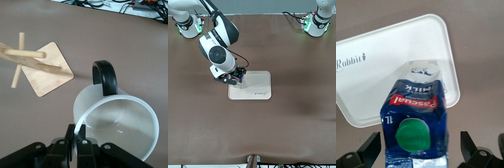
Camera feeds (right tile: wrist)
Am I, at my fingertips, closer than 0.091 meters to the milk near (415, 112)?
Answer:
yes
